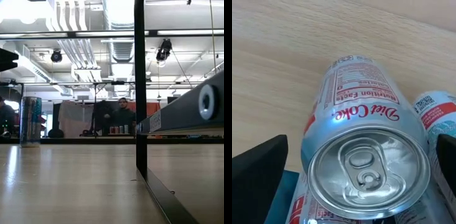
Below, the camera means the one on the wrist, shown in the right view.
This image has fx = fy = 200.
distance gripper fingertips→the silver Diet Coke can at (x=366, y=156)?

2 cm

